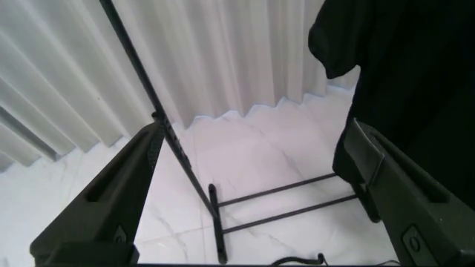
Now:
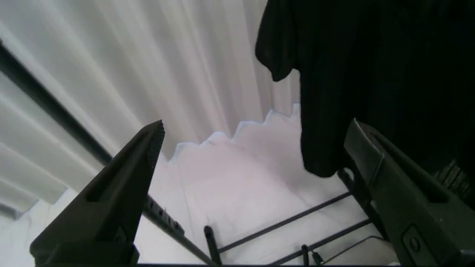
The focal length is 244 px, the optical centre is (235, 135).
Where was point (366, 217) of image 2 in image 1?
[353, 193]
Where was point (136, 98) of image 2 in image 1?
[166, 68]
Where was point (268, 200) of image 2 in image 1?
[268, 170]
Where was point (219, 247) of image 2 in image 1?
[219, 201]
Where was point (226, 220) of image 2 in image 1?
[229, 182]
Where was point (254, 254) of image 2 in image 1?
[250, 211]
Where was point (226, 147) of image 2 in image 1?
[238, 124]
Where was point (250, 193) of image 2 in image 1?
[253, 163]
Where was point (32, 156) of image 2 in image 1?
[77, 106]
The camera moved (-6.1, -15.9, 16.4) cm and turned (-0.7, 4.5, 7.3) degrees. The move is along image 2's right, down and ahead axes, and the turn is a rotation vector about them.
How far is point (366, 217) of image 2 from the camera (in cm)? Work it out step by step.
Match in image 1: (353, 193)
Lens distortion: small
With the camera's turn undone = (353, 193) rotated by (0.7, -4.5, -7.3) degrees = (336, 174)
Parallax in y = 174 − 217 = -43 px
Pixels from centre = 174 − 135 = 39 px
Depth = (focal length × move down − pixels from centre × move ahead) ÷ parallax = (244 × (-15.9) − 39 × 16.4) ÷ (-43) = (-3879.6 − 639.6) ÷ (-43) = -4519.2 ÷ (-43) = 105.1 cm
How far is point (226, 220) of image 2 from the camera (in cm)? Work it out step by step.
Match in image 1: (229, 182)
Lens distortion: small
With the camera's turn undone = (229, 182) rotated by (0.7, -4.5, -7.3) degrees = (216, 181)
Parallax in y = 181 − 220 = -39 px
Pixels from centre = 181 − 135 = 46 px
Depth = (focal length × move down − pixels from centre × move ahead) ÷ parallax = (244 × (-15.9) − 46 × 16.4) ÷ (-39) = (-3879.6 − 754.4) ÷ (-39) = -4634 ÷ (-39) = 118.8 cm
